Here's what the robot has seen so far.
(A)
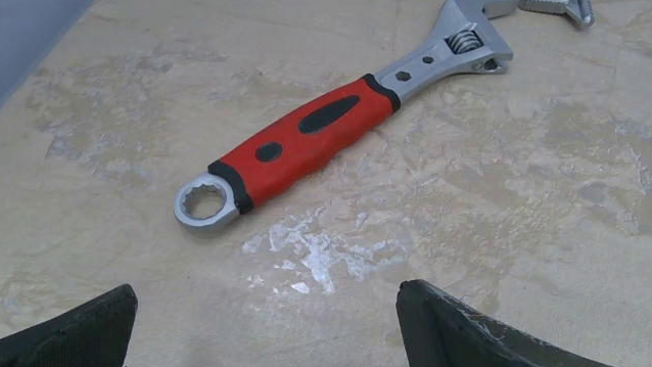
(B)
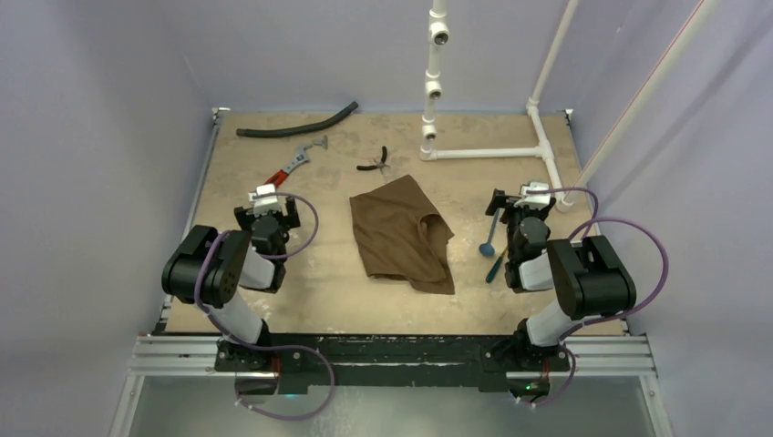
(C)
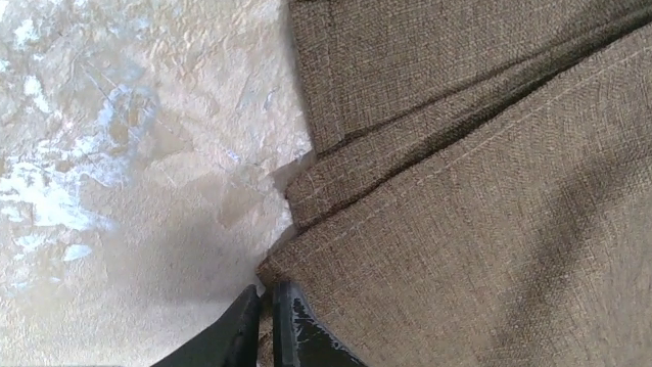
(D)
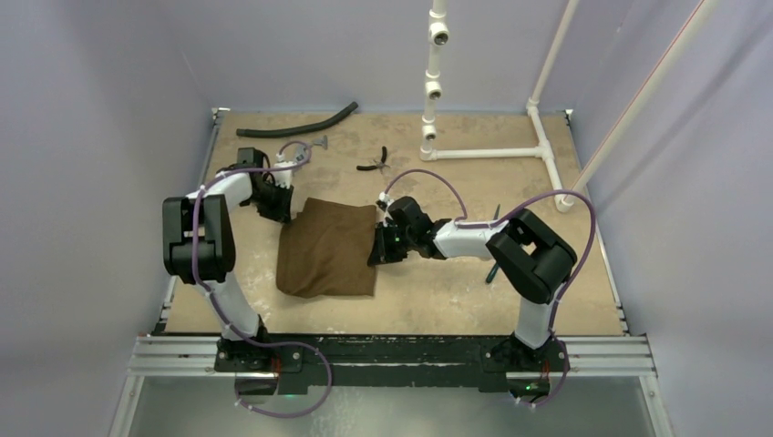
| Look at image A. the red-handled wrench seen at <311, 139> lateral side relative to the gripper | right |
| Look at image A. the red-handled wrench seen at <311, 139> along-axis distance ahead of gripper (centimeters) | 10.0 |
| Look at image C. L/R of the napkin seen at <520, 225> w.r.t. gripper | right |
